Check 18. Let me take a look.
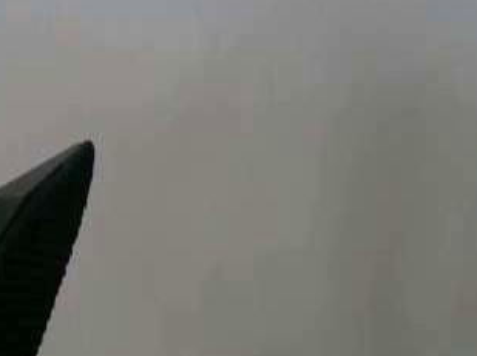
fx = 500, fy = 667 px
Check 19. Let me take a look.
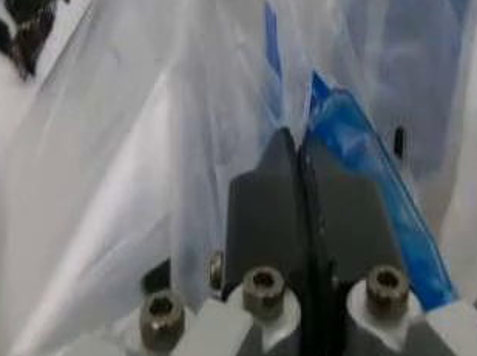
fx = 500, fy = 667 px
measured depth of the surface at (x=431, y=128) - 292 millimeters.
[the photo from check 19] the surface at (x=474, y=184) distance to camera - 324 millimeters.
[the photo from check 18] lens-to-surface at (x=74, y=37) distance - 513 millimeters.
